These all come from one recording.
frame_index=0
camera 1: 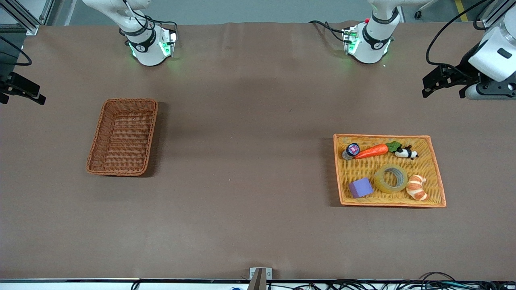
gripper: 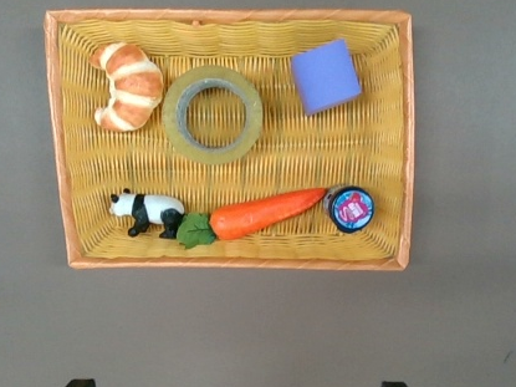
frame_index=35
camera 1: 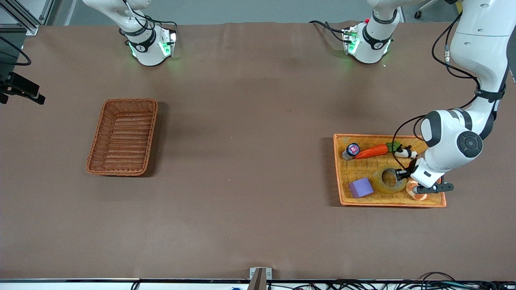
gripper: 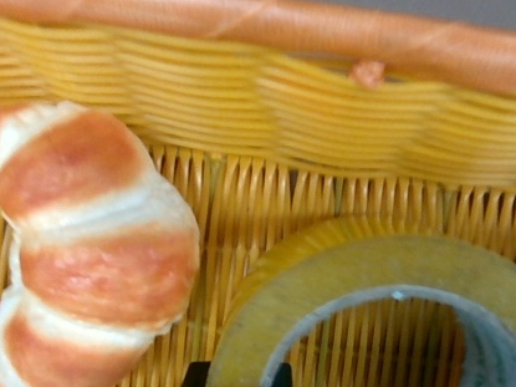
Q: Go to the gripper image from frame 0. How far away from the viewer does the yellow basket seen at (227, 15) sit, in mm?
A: Around 529 mm
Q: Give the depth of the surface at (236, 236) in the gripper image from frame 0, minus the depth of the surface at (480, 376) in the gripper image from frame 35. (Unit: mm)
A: 420 mm
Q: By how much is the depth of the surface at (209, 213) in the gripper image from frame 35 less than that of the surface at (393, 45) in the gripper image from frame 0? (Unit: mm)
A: 357 mm
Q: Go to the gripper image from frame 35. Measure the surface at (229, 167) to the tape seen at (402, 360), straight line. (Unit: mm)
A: Around 101 mm
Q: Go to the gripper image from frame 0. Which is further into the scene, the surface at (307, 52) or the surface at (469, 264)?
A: The surface at (469, 264)
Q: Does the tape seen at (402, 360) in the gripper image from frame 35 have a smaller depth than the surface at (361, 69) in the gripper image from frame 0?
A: Yes
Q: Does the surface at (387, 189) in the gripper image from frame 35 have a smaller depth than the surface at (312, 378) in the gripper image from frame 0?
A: Yes
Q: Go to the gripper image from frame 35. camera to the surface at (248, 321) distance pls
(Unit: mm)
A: Around 130 mm
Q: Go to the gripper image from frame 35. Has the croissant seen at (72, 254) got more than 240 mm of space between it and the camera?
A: No
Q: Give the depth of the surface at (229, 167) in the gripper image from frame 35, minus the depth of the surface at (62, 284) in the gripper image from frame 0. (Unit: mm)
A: -443 mm
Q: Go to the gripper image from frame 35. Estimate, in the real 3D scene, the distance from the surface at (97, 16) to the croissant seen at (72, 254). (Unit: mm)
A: Around 63 mm
